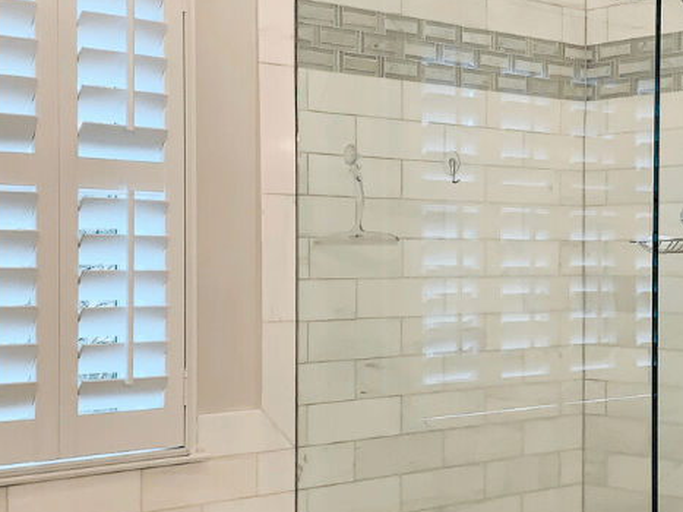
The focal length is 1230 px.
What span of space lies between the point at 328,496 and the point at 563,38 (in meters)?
1.13

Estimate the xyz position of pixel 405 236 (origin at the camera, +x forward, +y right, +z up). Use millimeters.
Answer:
(2480, 130, 40)

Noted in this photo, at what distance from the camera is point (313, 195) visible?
2.68m

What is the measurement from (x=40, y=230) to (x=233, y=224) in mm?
461

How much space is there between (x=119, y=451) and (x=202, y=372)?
245 millimetres

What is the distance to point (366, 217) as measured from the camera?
2573 mm

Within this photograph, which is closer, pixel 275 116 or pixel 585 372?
pixel 585 372

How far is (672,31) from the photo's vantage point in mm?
1980

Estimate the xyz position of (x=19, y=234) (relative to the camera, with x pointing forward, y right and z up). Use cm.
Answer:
(227, -58, 4)

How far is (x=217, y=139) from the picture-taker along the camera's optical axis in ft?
8.48

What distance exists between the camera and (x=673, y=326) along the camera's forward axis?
203 cm

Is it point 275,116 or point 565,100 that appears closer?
point 565,100

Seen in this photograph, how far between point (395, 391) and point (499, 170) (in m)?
0.53

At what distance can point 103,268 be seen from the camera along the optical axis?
2.38 m

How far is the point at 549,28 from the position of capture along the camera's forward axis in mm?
2175

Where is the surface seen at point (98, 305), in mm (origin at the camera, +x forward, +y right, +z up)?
(2379, -458, -92)

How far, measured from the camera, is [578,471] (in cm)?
216

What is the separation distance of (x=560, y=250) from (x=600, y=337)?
17 cm

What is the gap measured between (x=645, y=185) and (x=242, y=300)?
3.19 ft

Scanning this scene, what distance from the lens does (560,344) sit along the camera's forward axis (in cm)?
220
